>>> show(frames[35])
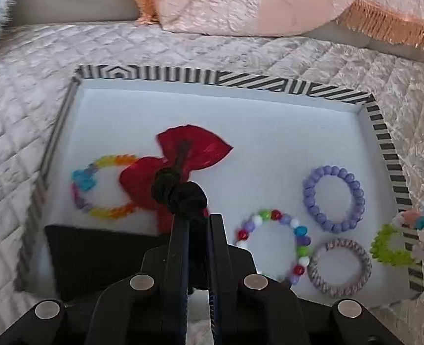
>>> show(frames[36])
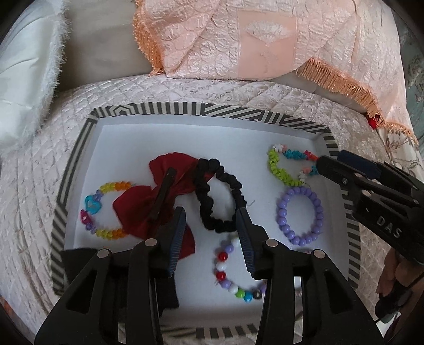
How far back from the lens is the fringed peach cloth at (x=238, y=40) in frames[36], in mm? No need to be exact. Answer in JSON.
{"value_mm": 203}

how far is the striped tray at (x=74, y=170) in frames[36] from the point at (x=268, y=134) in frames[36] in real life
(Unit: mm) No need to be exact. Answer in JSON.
{"value_mm": 246}

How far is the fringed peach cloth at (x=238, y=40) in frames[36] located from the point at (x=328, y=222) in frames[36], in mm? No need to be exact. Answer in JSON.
{"value_mm": 306}

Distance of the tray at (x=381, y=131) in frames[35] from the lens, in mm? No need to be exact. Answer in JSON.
{"value_mm": 293}

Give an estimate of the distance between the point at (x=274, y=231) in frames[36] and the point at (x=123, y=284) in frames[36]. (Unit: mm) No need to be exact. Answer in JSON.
{"value_mm": 144}

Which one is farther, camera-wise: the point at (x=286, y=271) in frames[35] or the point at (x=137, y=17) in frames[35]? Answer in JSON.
{"value": "point at (x=137, y=17) in frames[35]"}

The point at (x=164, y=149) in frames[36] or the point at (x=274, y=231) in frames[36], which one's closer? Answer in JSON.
{"value": "point at (x=274, y=231) in frames[36]"}

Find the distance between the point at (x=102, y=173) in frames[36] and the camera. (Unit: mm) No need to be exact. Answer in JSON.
{"value_mm": 162}

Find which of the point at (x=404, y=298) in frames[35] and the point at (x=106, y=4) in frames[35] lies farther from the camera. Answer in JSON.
{"value": "point at (x=106, y=4) in frames[35]"}

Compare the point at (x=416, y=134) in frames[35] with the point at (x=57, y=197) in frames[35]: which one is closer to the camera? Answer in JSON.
{"value": "point at (x=57, y=197) in frames[35]"}

